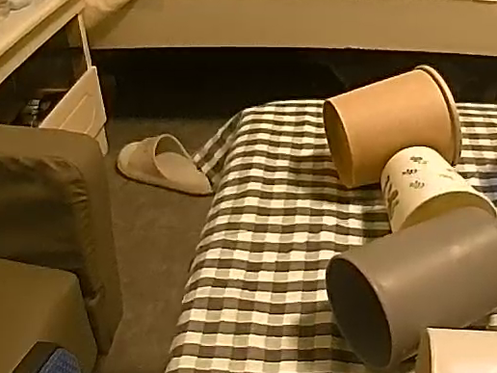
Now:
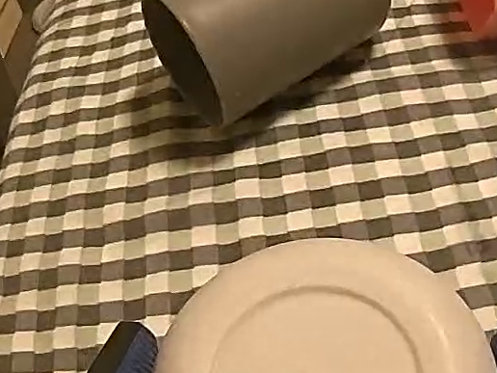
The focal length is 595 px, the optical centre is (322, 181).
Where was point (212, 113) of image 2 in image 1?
[374, 357]
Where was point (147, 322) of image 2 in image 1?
out of view
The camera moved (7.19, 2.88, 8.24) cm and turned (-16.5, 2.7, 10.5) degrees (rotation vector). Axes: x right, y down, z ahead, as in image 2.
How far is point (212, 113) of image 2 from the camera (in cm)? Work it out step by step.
Same point in image 1: (374, 357)
Lens distortion: too large to triangulate
Depth by eye ≈ 27.2 cm
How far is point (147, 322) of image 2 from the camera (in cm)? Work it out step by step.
Same point in image 1: out of view, so can't triangulate
Depth by eye ≈ 21.9 cm
